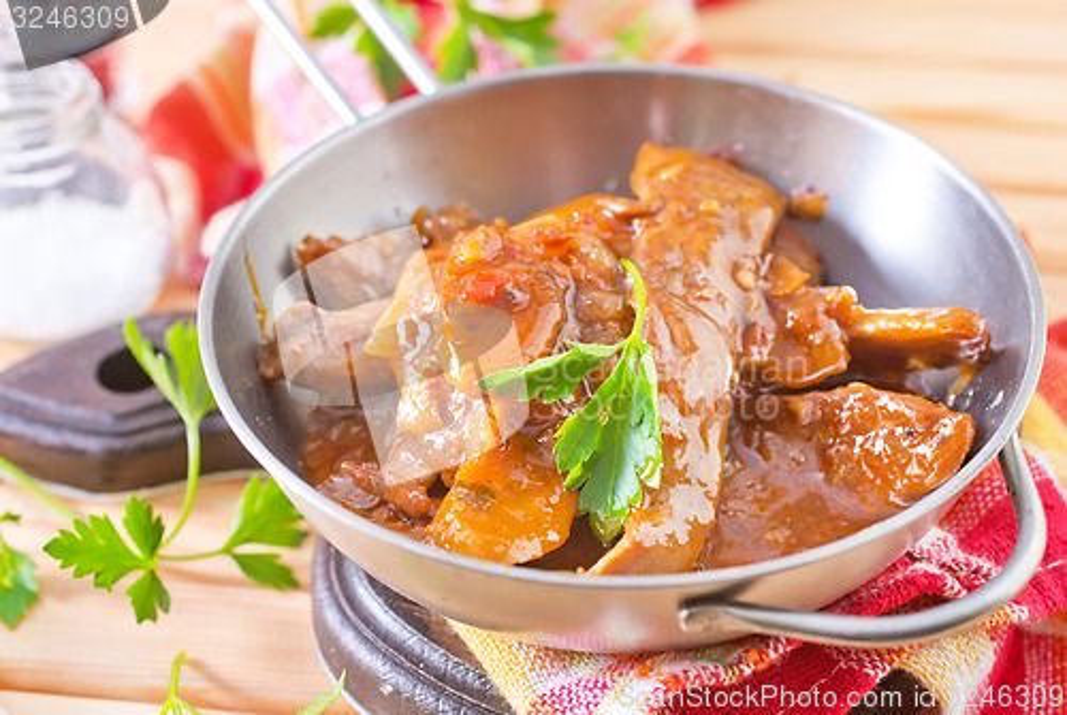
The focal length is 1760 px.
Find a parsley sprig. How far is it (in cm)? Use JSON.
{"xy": [150, 528], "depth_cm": 49.1}
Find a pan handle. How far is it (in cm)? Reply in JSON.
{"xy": [922, 617], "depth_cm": 38.2}
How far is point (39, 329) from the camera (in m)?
0.611
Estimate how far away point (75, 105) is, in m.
0.609
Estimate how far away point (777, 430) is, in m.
0.456
